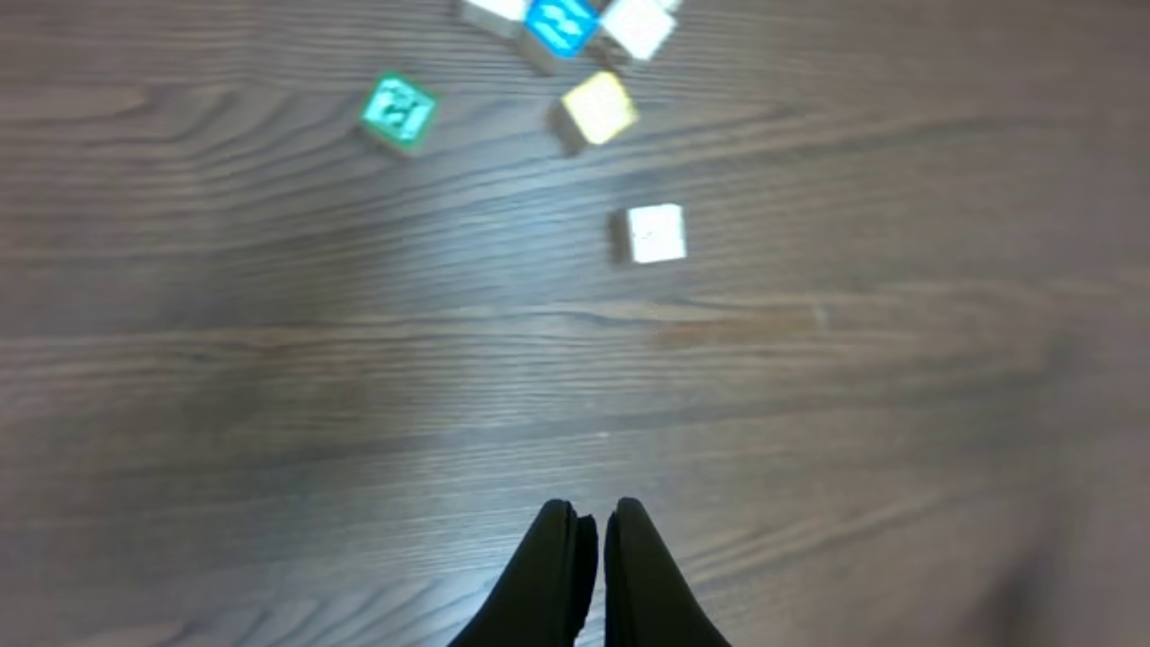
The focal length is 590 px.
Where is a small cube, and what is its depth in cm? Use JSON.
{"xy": [656, 239], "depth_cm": 33.2}
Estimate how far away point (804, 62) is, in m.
0.374
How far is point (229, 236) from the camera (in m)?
0.305
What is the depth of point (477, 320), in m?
0.342
